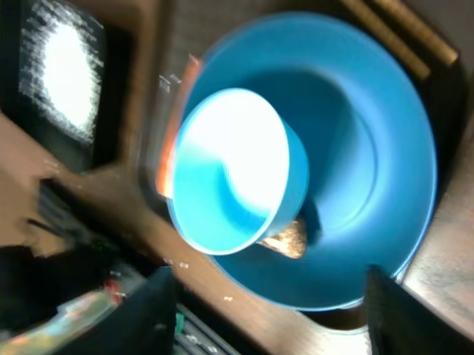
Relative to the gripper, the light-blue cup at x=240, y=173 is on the left.
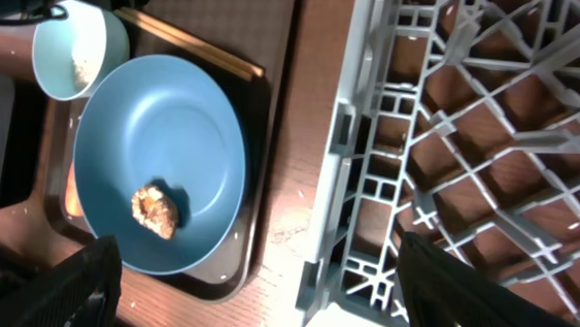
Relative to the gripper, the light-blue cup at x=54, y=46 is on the left.
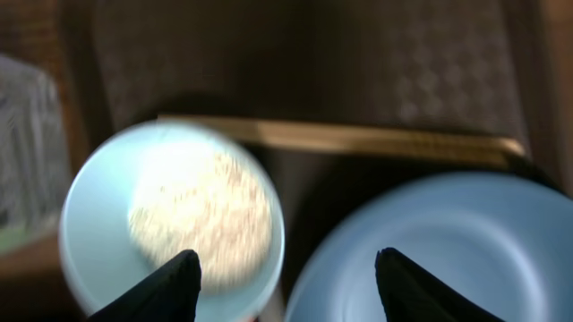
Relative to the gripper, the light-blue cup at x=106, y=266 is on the left.
